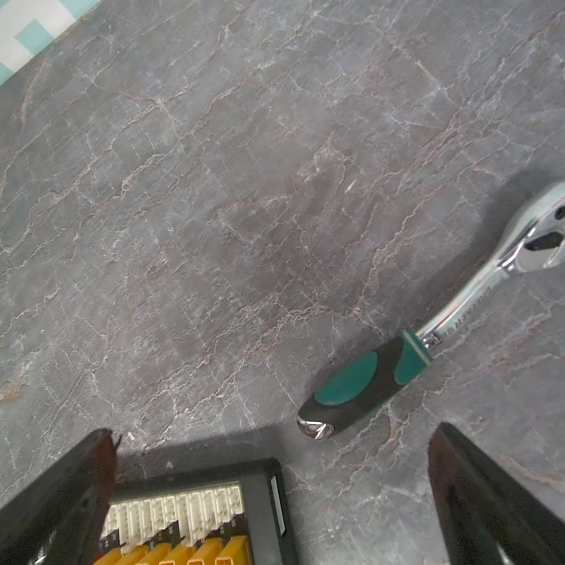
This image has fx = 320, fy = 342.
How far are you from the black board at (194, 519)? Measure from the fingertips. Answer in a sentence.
That's about 8.3 cm.
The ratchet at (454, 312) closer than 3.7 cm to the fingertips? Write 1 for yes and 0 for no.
0
